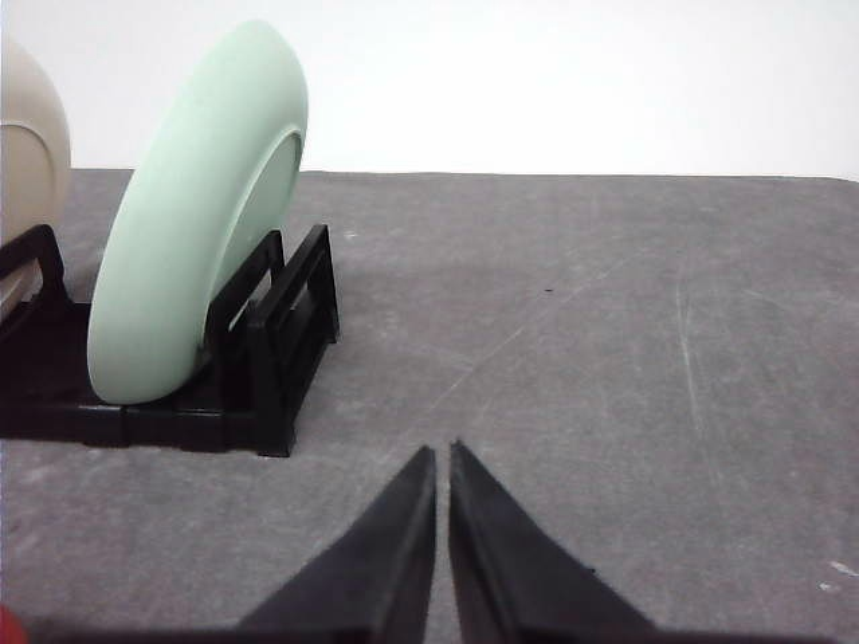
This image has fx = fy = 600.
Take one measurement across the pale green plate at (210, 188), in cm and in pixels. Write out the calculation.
Physical size: about 17.2 cm
Edges: (96, 394), (290, 52)
Apparent size = sqrt((290 - 96)^2 + (394 - 52)^2) = 393 px
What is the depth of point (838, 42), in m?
0.617
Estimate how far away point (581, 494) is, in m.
0.283
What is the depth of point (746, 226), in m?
0.563
